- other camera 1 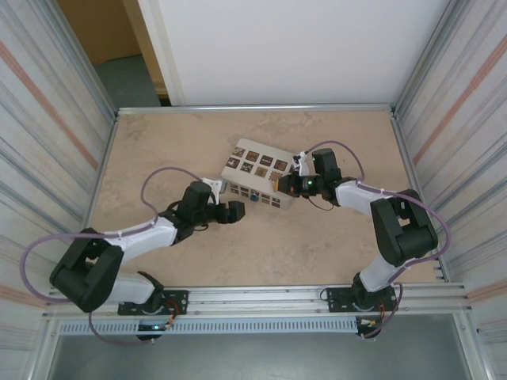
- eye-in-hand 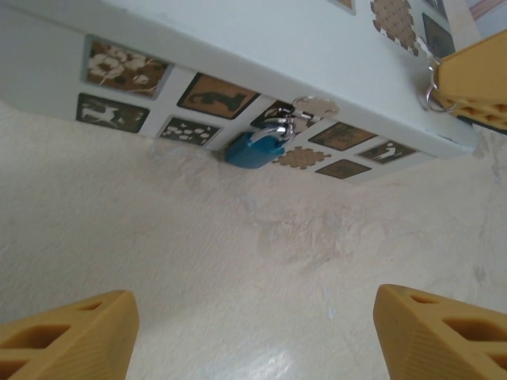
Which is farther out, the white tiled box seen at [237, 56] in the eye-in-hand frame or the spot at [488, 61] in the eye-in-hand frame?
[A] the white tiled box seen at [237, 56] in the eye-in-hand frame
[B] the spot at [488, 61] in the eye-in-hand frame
B
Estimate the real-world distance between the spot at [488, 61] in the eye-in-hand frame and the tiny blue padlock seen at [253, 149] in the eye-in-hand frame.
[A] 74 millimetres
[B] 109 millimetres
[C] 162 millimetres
B
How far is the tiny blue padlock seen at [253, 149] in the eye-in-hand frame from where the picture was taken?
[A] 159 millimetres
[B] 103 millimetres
A
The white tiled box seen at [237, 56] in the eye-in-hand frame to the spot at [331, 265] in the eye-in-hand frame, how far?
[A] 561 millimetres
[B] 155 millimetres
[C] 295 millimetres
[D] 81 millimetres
B
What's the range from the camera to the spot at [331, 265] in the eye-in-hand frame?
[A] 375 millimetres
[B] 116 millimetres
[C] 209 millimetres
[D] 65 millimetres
C
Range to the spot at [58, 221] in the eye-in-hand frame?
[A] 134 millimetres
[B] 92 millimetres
A
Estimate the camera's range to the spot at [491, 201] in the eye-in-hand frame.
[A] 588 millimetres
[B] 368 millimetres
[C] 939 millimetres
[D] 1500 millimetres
B
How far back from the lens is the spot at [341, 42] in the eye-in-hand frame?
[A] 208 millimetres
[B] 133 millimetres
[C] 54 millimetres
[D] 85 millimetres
B
